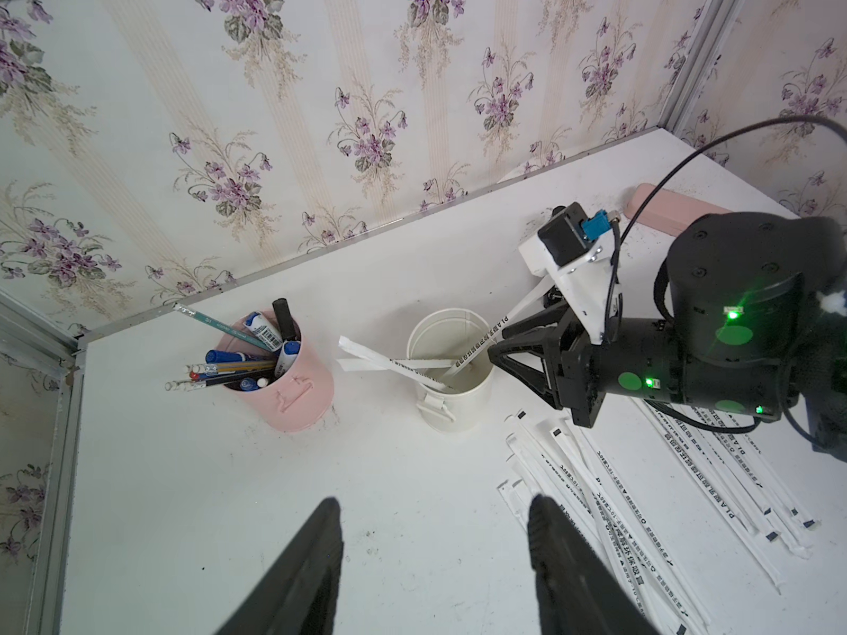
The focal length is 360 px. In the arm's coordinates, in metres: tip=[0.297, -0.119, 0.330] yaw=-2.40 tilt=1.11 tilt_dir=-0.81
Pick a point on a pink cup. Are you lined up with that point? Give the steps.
Pink cup: at (292, 402)
Spot straight below the gripper: (451, 574)
Gap right in the picture ≈ -0.168 m
Gap up in the picture ≈ 0.139 m
Picture right, in the arm's axes = (cos(yaw), sin(yaw)) = (cos(-2.40), sin(-2.40)) = (-0.737, -0.675)
Picture up, in the arm's axes = (-sin(yaw), cos(yaw)) = (0.675, -0.737)
Move = gap right × picture right + gap up × picture up = -0.168 × (-0.737, -0.675) + 0.139 × (0.675, -0.737) = (0.218, 0.011) m
New position = tip + move = (0.297, -0.119) + (0.218, 0.011) = (0.515, -0.108) m
Distance to move = √(0.218² + 0.011²) = 0.218 m
Lined up (within 0.02 m)? 0.218 ≥ 0.02, so no
